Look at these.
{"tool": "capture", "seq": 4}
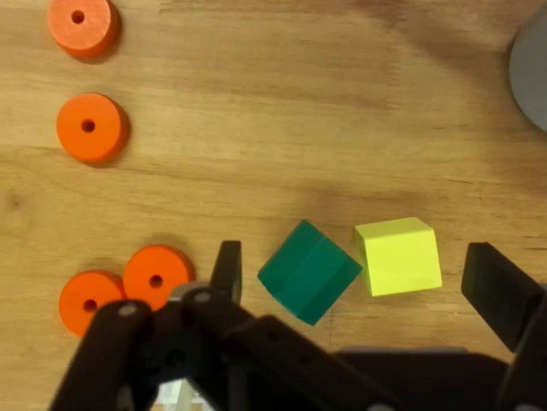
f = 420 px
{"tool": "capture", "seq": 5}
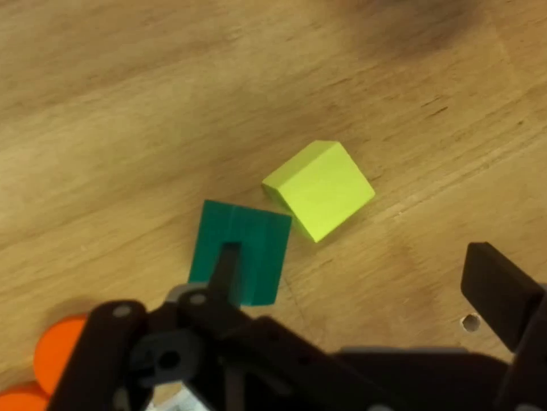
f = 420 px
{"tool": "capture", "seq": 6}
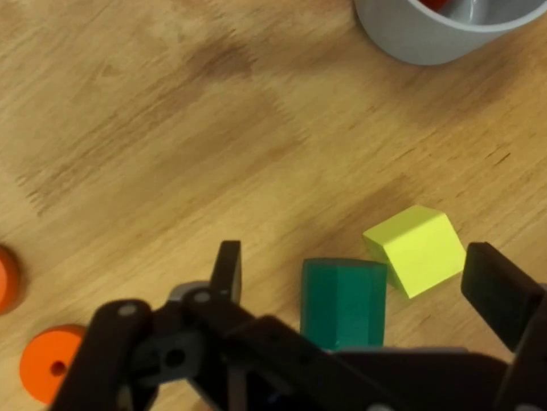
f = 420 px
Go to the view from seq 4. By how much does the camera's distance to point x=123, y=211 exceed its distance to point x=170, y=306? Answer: 11.5 cm.
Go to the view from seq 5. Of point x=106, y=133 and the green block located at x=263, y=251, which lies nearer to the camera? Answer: The green block located at x=263, y=251.
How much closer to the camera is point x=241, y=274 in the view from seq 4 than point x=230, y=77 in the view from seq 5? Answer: 5.3 cm.
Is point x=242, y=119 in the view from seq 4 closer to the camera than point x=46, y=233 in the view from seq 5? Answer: No.
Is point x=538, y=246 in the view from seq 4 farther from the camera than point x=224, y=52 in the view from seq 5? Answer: Yes.
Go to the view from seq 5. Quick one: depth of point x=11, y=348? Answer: 18.2 cm.
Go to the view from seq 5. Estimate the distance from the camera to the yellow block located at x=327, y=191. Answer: 17.5 cm.
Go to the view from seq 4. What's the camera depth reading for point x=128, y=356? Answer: 9.2 cm.
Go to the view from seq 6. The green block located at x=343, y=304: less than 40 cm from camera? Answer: Yes.
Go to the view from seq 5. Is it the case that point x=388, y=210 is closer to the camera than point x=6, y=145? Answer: No.
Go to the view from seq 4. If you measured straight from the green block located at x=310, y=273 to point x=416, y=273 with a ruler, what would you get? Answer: 5.2 cm.
